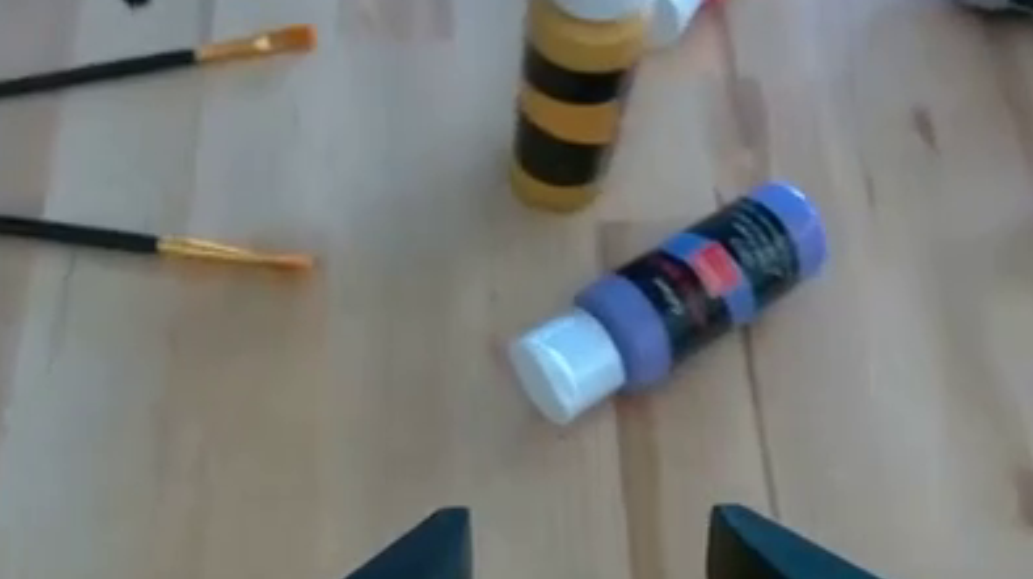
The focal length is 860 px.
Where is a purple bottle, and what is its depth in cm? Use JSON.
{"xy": [693, 292], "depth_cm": 24.0}
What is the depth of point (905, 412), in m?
0.267
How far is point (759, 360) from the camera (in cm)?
27.0
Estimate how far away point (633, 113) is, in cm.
30.4
